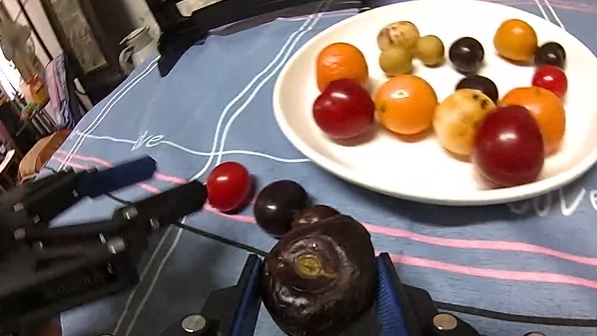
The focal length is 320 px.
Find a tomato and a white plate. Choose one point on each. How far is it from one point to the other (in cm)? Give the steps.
Tomato: at (228, 186), depth ~ 19.3 cm
White plate: at (584, 165), depth ~ 11.4 cm
Gap in the image plane ~ 18.4 cm
Depth gap = 19.3 - 11.4 = 7.9 cm
Total distance = sqrt(gap in the image plane**2 + depth gap**2) = sqrt(18.4**2 + 7.9**2) = 20.0 cm
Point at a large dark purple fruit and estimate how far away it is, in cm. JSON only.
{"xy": [319, 279], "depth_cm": 10.4}
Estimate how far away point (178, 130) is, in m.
0.30
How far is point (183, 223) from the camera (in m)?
0.21
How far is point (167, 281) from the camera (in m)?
0.18
